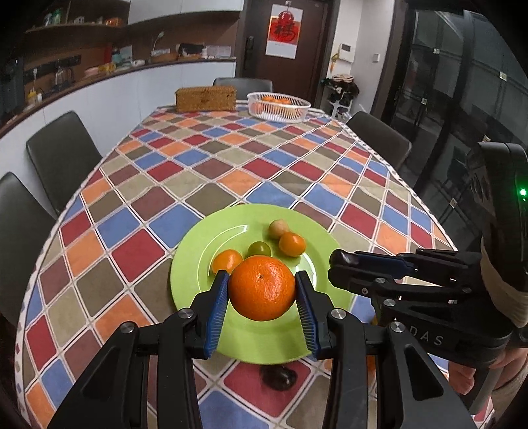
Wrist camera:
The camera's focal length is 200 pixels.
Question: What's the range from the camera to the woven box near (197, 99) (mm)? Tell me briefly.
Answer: Somewhere near 681 mm.

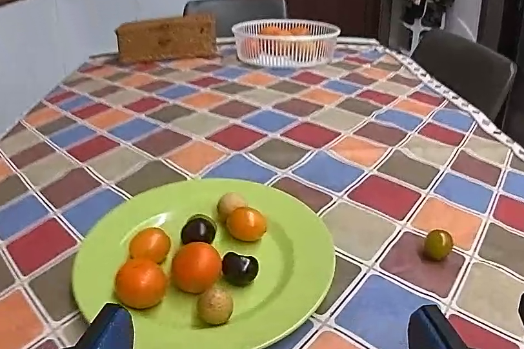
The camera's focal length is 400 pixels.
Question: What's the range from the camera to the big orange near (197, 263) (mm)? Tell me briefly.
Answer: Somewhere near 291 mm.

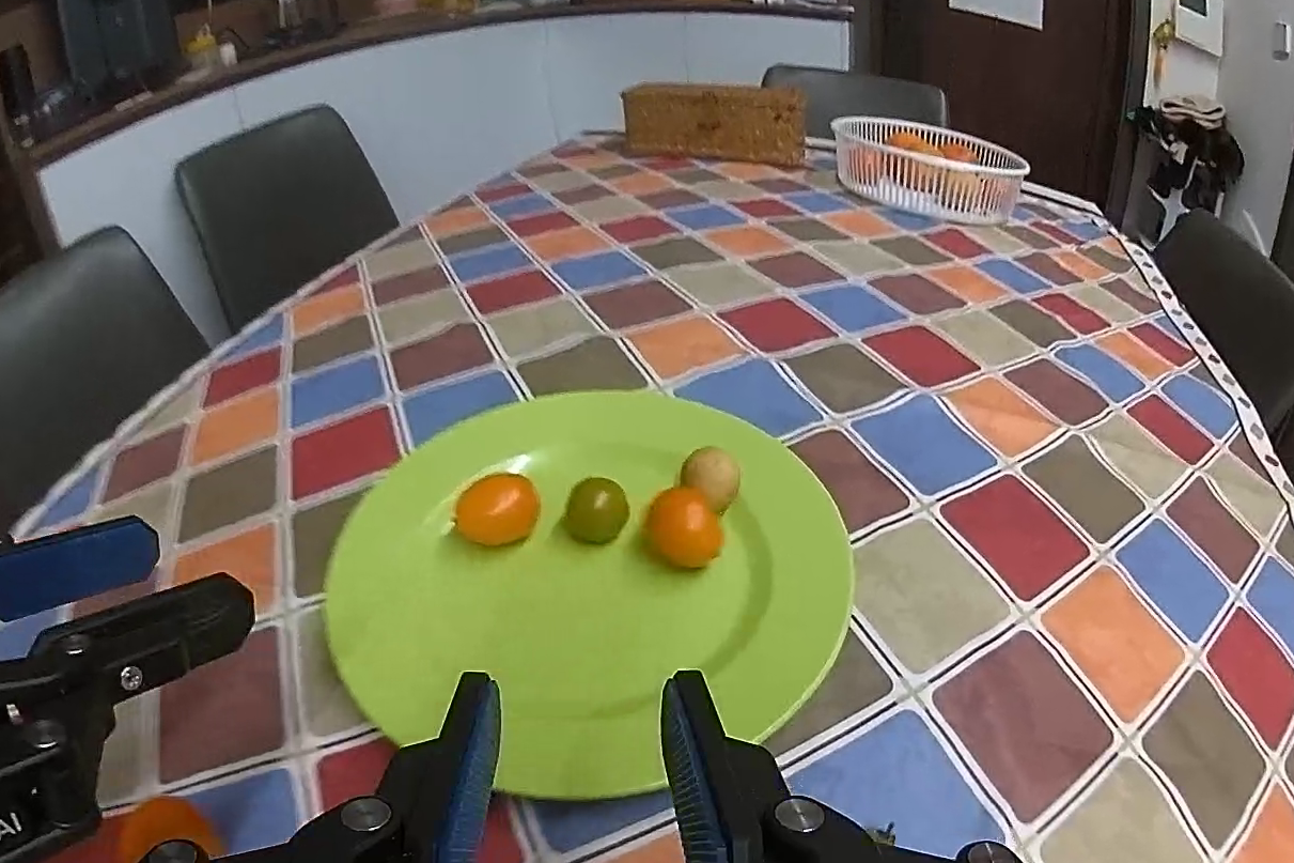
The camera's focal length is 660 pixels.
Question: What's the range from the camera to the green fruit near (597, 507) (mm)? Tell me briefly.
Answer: Somewhere near 282 mm.

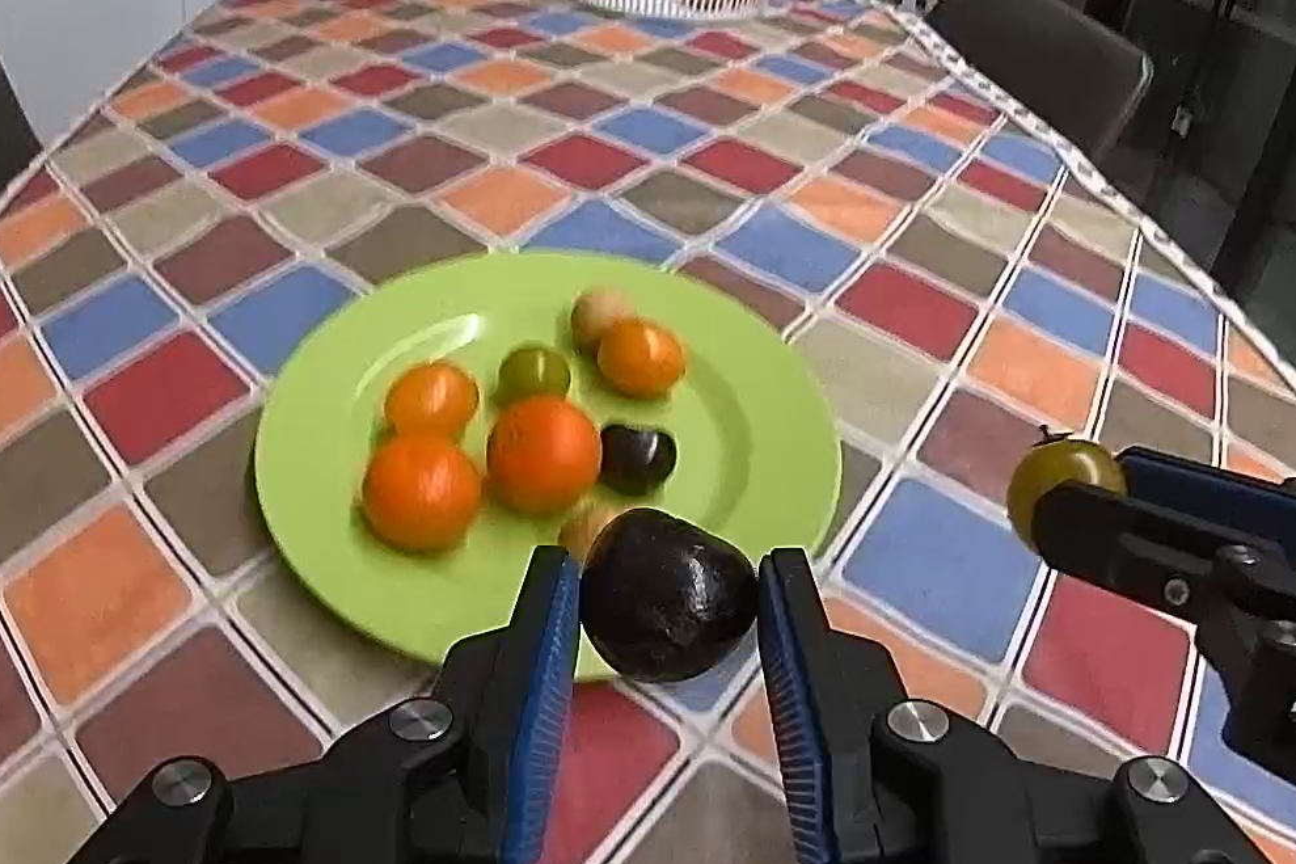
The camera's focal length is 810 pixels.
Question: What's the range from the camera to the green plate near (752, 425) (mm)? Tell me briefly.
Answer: Somewhere near 318 mm.

